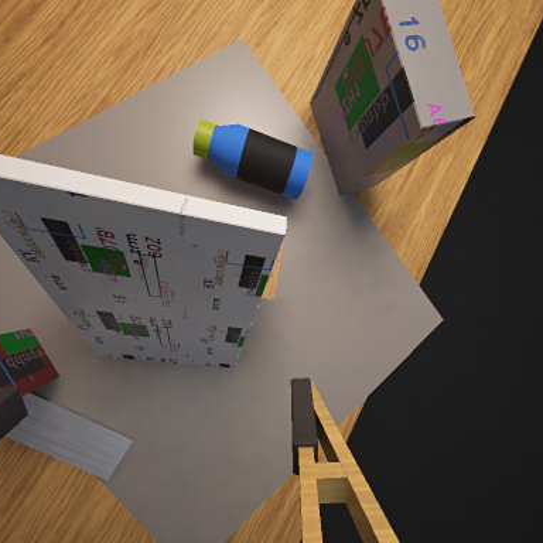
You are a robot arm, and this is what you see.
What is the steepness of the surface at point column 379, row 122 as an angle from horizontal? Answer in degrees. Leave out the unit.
90
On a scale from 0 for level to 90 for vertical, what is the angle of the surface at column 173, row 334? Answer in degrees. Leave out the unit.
59
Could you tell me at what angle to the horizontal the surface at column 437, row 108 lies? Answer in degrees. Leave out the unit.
0
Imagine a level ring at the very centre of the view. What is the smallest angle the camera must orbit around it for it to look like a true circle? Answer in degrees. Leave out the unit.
10
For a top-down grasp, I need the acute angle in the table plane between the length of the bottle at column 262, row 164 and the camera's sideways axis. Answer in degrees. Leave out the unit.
15
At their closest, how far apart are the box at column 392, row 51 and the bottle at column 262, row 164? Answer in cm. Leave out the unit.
2.7
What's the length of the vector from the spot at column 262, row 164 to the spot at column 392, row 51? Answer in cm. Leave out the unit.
11.7
